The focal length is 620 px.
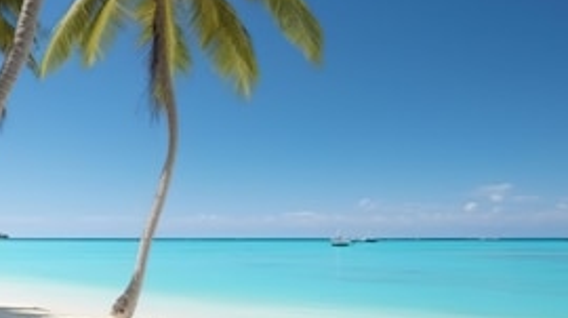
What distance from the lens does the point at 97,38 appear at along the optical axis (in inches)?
436

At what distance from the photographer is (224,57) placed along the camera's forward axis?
11.1 metres

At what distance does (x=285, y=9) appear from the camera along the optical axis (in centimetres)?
1014

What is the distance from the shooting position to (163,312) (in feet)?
47.1

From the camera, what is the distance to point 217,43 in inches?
424

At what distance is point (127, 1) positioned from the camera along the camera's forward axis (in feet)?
35.7

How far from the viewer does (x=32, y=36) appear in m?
6.46

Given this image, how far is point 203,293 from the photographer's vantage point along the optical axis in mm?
19948

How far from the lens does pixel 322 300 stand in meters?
18.3
